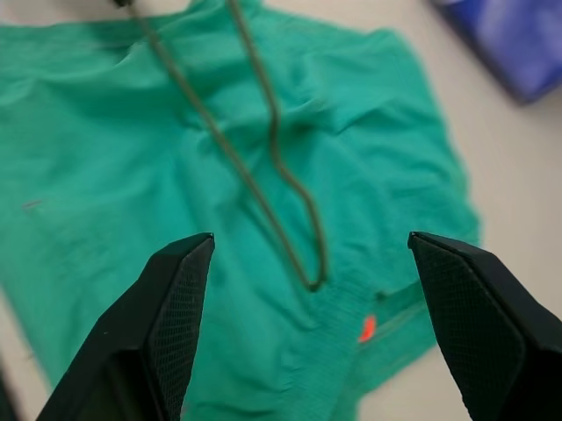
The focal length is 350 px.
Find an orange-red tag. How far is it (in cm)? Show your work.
Location: (367, 327)
Edge pixels: (365, 342), (373, 316)
Apparent span = √((373 - 365)² + (342 - 316)²) = 27 px
Real span ≈ 1.7 cm
Depth = focal length · real span / apparent span = 350 · 1.7 / 27 = 22.0 cm
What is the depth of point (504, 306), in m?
0.06
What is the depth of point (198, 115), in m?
0.23
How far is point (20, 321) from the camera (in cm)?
16.4
